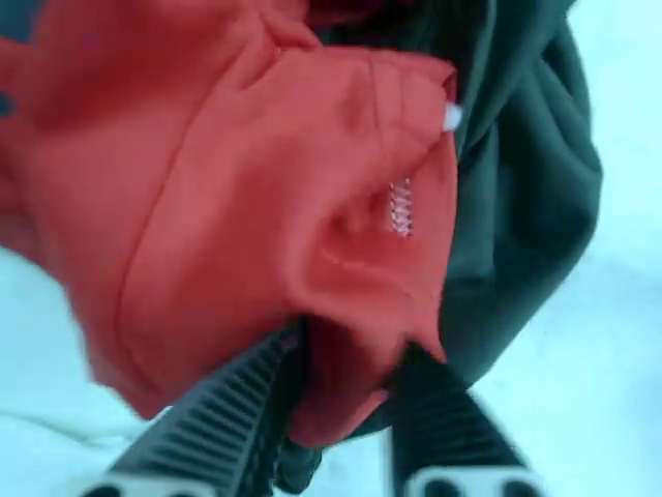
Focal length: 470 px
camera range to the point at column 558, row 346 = 19.4 cm.
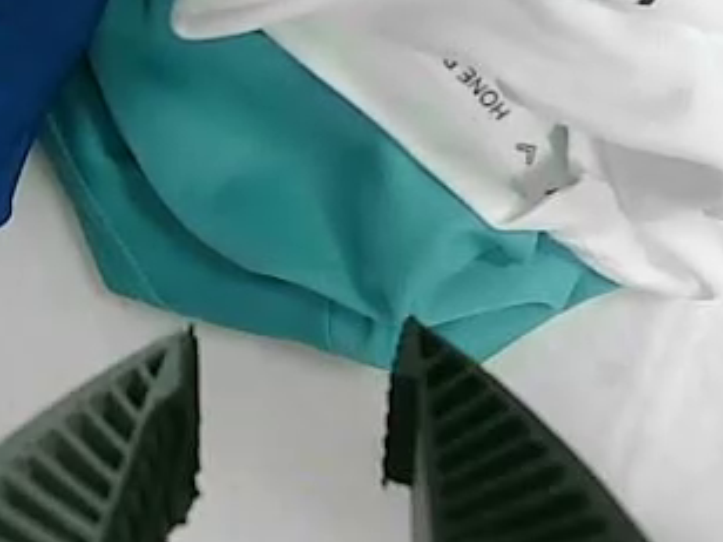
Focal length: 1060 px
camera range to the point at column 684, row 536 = 27.7 cm.
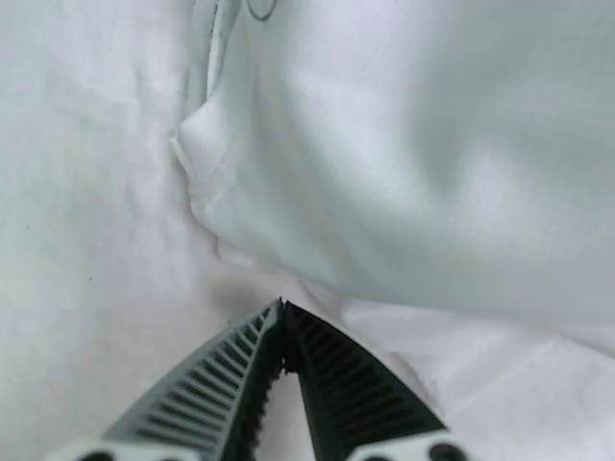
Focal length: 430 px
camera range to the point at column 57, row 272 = 16.6 cm.
